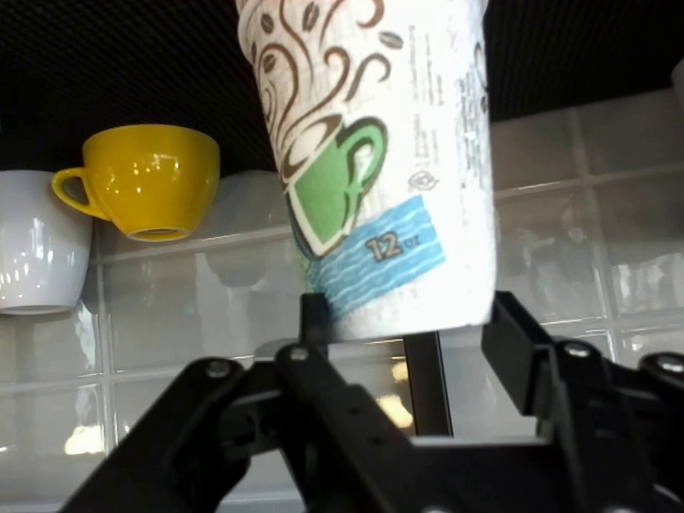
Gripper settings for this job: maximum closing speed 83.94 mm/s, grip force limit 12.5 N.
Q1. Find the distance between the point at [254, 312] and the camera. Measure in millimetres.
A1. 420

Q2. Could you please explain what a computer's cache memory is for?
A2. Cache memory keeps frequently used data close to the processor so it can be reached quickly.

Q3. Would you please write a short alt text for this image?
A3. A black gripper holds a paper cup in front of a tiled wall.

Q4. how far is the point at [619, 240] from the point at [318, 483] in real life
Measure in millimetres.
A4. 346

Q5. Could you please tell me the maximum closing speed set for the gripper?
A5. The maximum closing speed is set to 83.94 mm/s.

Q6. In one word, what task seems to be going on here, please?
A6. Grasping

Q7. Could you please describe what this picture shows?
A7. A black robotic gripper is at a patterned paper cup, with a yellow cup, a white cup and glossy light tiles behind it.

